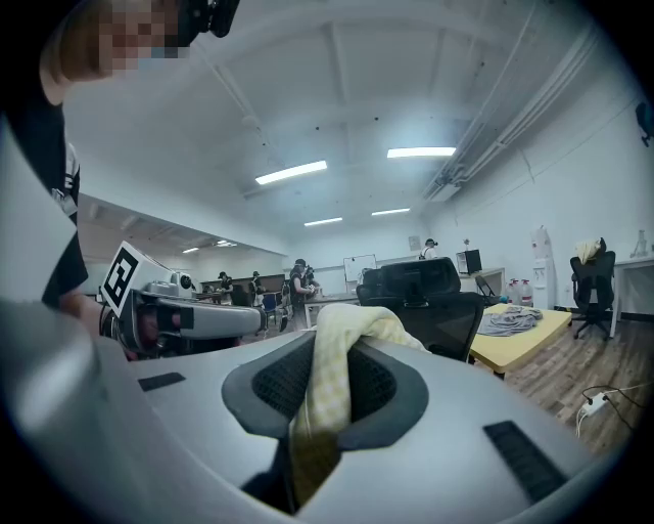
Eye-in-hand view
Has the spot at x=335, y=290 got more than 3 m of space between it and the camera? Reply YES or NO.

YES.

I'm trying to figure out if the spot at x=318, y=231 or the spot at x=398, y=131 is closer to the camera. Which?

spot at x=398, y=131

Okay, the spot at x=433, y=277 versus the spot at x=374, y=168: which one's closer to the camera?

spot at x=433, y=277

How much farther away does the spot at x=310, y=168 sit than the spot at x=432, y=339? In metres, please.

1.71

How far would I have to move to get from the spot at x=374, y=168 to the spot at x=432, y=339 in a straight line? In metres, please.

3.93

